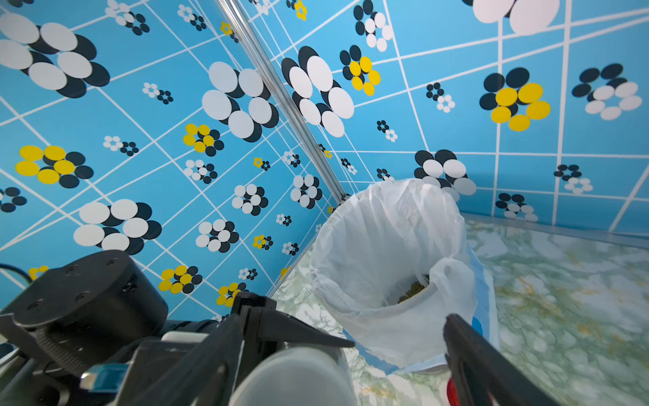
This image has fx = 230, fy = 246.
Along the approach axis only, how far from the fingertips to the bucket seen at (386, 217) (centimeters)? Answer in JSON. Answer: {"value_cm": 32.3}
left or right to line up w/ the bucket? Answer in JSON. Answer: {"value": "right"}
